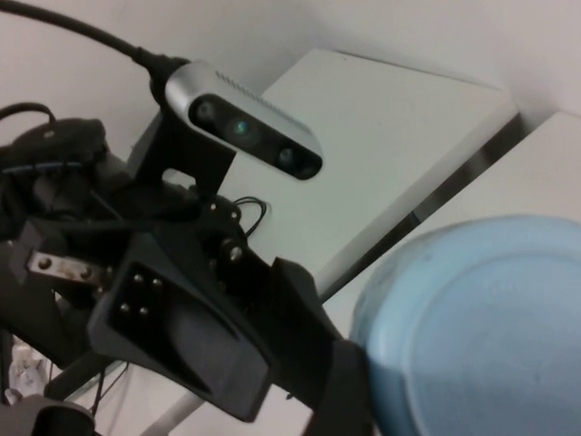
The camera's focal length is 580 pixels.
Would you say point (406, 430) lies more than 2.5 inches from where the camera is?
Yes.
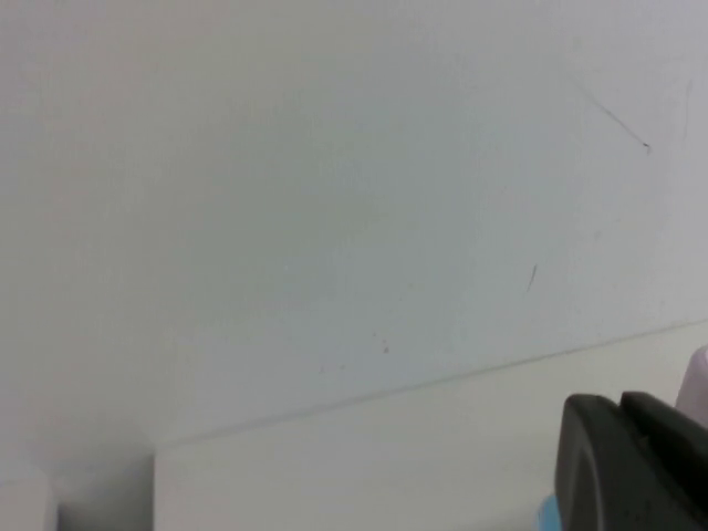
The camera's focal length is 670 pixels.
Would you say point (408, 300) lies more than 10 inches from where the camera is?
Yes.
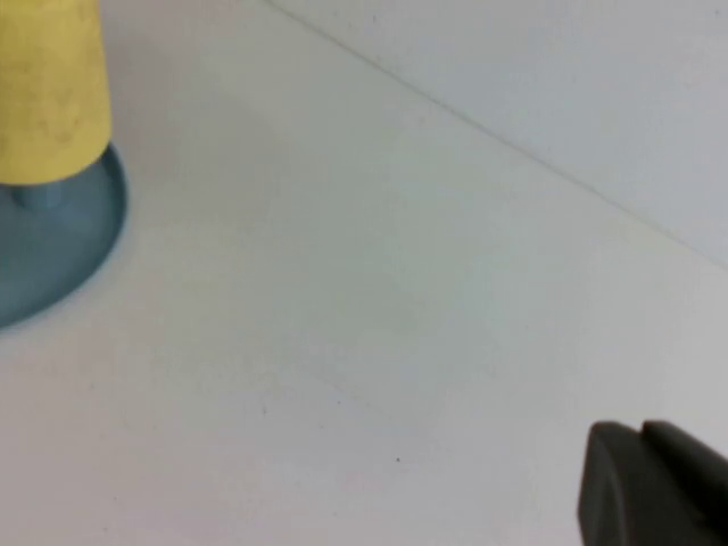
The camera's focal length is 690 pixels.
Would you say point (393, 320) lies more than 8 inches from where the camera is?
Yes.
